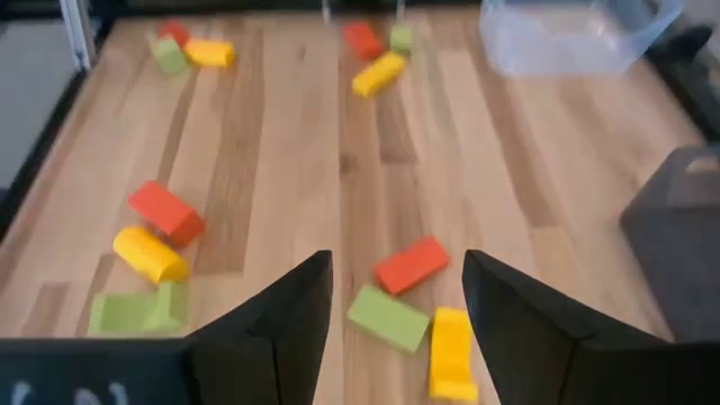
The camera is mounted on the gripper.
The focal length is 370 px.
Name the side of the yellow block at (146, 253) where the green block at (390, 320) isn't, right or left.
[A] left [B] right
[A] left
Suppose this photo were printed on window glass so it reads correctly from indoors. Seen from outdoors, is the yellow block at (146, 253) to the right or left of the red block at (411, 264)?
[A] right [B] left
[A] right
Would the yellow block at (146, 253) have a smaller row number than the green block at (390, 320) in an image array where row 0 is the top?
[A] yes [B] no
[A] yes
